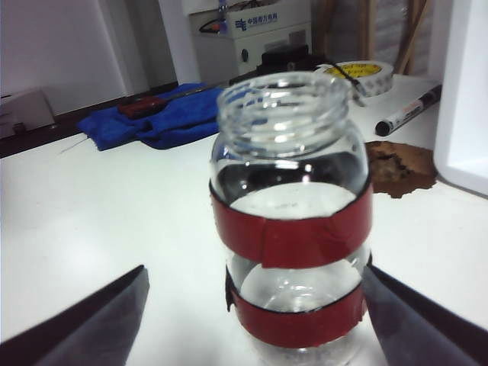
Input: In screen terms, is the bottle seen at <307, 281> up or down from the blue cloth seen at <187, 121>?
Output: Down.
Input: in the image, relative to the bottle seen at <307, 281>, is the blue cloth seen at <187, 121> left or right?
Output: Left.
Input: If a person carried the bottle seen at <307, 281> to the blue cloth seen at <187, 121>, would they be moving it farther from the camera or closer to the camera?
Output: Farther.
